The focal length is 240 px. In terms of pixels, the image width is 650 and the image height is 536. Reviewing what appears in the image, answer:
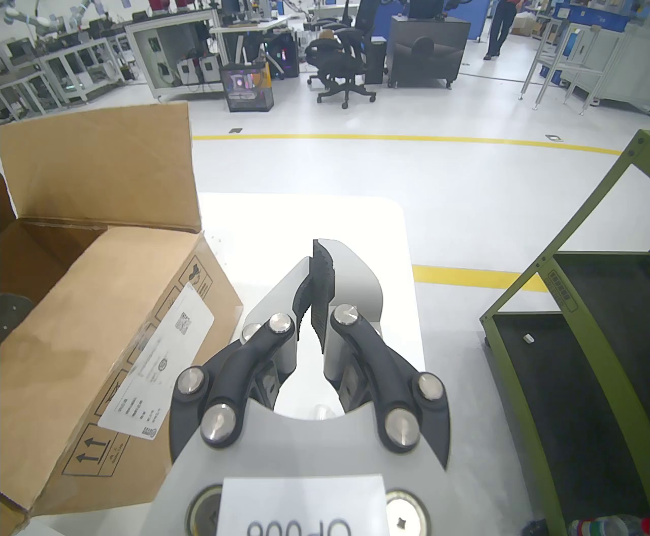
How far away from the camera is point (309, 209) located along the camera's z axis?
525mm

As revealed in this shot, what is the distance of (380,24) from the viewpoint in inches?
118.88

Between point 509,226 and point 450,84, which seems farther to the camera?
point 450,84

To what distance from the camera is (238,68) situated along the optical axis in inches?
93.45

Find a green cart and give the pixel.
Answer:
(584,355)

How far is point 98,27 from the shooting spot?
3.435 m

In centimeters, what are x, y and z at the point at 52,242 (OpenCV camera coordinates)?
(-37.9, -2.3, 32.8)

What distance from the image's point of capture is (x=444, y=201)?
1.472m

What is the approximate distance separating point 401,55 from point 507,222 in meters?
2.523

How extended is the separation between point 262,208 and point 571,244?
5.420 feet

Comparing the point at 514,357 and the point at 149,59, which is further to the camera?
the point at 149,59

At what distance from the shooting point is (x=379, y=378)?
0.066m

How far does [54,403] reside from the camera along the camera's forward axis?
0.511ft

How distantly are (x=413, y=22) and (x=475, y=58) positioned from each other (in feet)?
7.052

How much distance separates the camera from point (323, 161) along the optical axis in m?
1.839

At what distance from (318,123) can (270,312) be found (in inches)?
100.92

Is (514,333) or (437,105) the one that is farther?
(437,105)

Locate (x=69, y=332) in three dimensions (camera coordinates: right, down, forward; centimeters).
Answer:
(-20.2, 6.1, 18.8)
